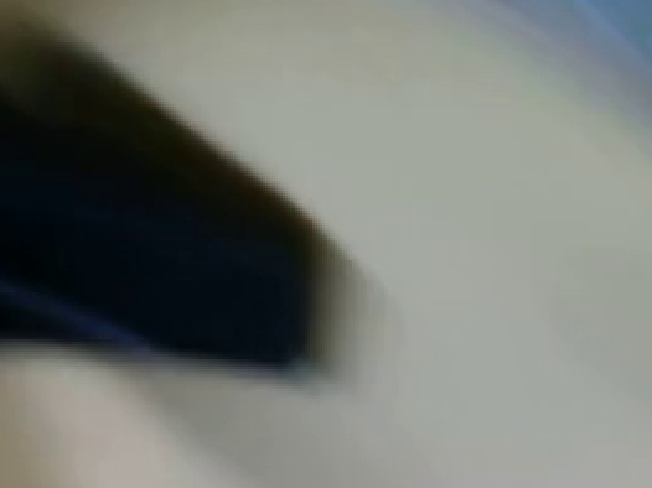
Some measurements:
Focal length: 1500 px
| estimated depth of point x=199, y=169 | 18.0 cm |
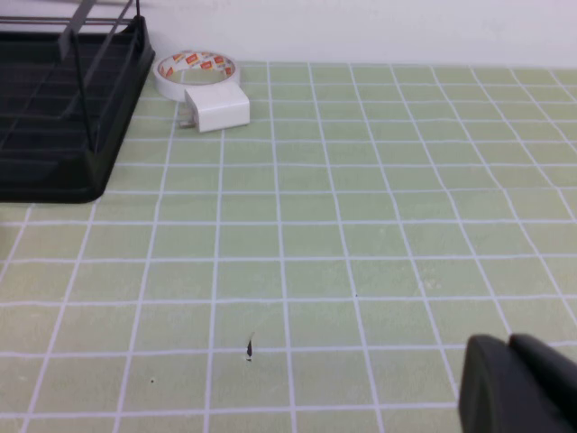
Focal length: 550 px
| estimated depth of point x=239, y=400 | 32.1 cm |
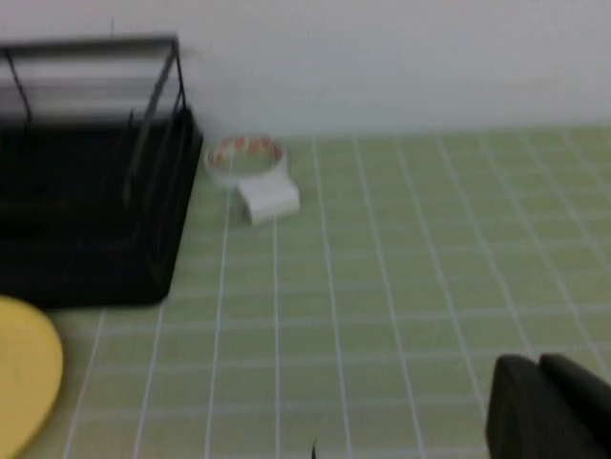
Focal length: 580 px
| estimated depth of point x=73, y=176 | 62.1 cm |
